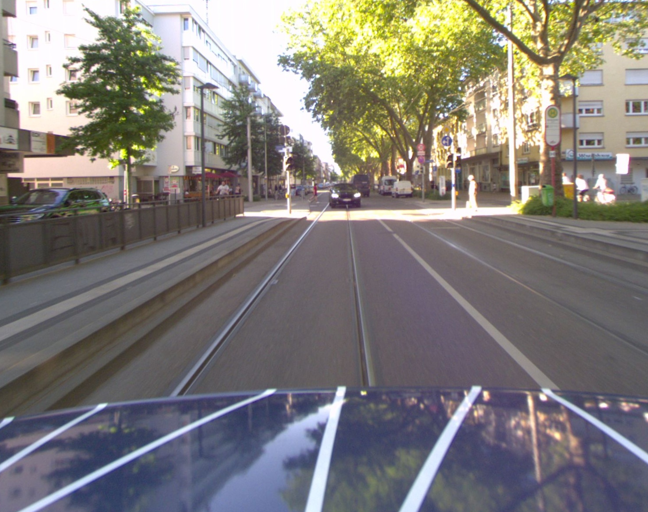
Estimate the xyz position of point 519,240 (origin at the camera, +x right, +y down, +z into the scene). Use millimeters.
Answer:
(5345, -432, 10662)

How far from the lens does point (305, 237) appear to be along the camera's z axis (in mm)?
12886

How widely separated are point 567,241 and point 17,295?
10036 millimetres

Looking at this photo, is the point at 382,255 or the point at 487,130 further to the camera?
the point at 487,130

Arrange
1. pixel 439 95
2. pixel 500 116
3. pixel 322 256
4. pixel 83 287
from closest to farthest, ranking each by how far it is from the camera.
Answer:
pixel 83 287 → pixel 322 256 → pixel 439 95 → pixel 500 116

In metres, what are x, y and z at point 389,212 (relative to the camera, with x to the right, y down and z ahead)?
(3.79, -2.55, 22.63)

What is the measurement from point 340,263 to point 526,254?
437 cm

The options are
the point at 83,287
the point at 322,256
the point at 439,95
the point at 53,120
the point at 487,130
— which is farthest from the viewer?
the point at 487,130

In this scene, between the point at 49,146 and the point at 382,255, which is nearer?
the point at 382,255

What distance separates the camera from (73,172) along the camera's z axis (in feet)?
105

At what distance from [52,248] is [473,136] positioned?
56.1 meters

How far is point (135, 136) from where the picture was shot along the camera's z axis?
16.8 metres

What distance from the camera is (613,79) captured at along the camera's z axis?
102 feet

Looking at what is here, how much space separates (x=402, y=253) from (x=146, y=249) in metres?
5.90

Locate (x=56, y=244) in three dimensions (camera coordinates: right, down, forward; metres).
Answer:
(-4.24, -0.23, 6.62)

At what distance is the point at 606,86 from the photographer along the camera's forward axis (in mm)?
31139

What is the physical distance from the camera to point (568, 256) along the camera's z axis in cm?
836

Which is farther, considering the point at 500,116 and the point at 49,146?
the point at 500,116

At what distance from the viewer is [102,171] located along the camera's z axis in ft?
107

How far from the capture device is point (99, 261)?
8.19 m

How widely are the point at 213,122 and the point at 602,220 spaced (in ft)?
120

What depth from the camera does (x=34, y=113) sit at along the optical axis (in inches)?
1248

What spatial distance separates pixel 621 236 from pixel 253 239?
29.6 ft
